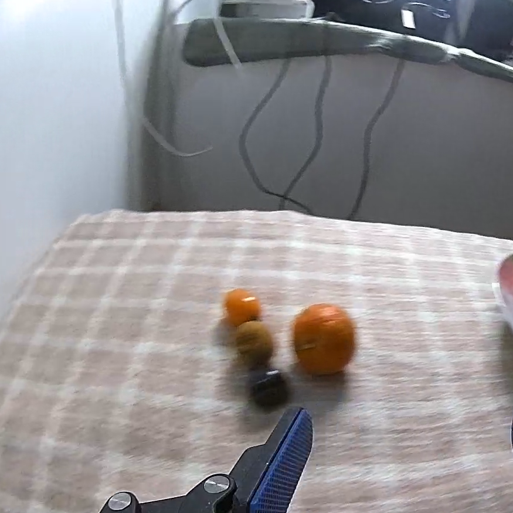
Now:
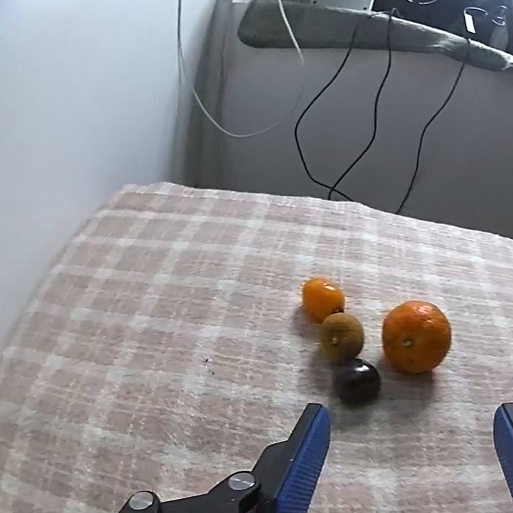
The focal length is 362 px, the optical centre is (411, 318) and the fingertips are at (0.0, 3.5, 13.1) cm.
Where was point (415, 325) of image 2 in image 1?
[316, 328]
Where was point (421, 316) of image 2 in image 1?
[323, 318]
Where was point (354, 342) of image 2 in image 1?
[263, 348]
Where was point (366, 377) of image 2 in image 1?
[273, 381]
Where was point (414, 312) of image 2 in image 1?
[317, 315]
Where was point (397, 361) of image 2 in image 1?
[304, 364]
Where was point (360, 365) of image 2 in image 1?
[271, 370]
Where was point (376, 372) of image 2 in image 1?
[284, 375]
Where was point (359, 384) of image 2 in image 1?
[266, 388]
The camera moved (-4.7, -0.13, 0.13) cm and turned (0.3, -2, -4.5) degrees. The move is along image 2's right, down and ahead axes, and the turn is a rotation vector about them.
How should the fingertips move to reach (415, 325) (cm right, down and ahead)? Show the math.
In image 1: (316, 328)
Lens distortion: small
Without the rotation = (316, 328) rotated by (-0.3, 2, 4.5) degrees = (329, 323)
Disparity in x = 329 - 415 = -86 px
Pixels from centre = 329 - 411 = -82 px
Depth = (focal length * move right - pixels from centre * move ahead) / disparity = (362 * (-4.7) - (-82) * 0.13) / (-86) = (-1701.4 - (-10.66)) / (-86) = -1690.74 / (-86) = 19.7 cm
Right of the camera = (x - centre x) * depth / focal length = (415 - 411) * 19.7 / 362 = 0.2 cm
Down from the camera = (y - centre y) * depth / focal length = (325 - 318) * 19.7 / 362 = 0.4 cm
Offset = (right, down, depth) - fingertips = (0.2, 0.4, 19.7) - (0.0, 3.5, 13.1) = (0.2, -3.1, 6.6) cm
If I closed now, would that point be between the fingertips? no
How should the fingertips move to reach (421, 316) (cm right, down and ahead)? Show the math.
In image 1: (323, 318)
Lens distortion: small
Without the rotation = (323, 318) rotated by (-0.3, 2, 4.5) degrees = (336, 314)
Disparity in x = 336 - 421 = -85 px
Pixels from centre = 336 - 411 = -75 px
Depth = (focal length * move right - pixels from centre * move ahead) / disparity = (362 * (-4.7) - (-75) * 0.13) / (-85) = (-1701.4 - (-9.75)) / (-85) = -1691.65 / (-85) = 19.9 cm
Right of the camera = (x - centre x) * depth / focal length = (421 - 411) * 19.9 / 362 = 0.5 cm
Down from the camera = (y - centre y) * depth / focal length = (316 - 318) * 19.9 / 362 = -0.1 cm
Offset = (right, down, depth) - fingertips = (0.5, -0.1, 19.9) - (0.0, 3.5, 13.1) = (0.5, -3.6, 6.8) cm
If I closed now, would that point be between the fingertips? no
